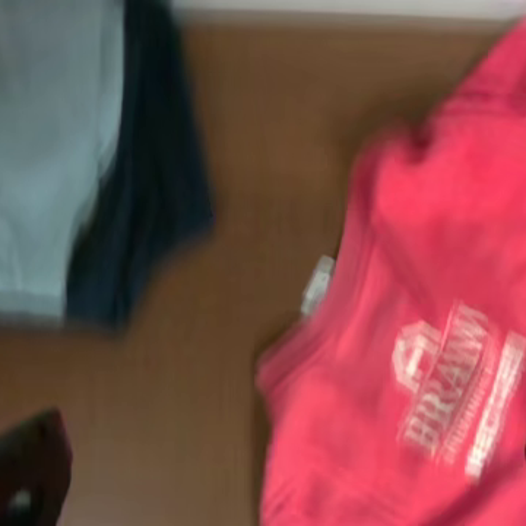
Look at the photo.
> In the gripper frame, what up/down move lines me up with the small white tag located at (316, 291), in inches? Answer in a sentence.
The TCP, moving up or down in the end effector's frame to center on the small white tag located at (316, 291), needs to go 4 inches down.
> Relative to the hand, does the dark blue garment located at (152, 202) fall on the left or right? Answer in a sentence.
I'd say left.
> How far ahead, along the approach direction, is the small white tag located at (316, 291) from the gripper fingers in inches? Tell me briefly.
10 inches from the fingertips.
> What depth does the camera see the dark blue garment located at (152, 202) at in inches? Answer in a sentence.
The camera is 14 inches from the dark blue garment located at (152, 202).
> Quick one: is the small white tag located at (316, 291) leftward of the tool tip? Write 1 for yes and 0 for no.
0
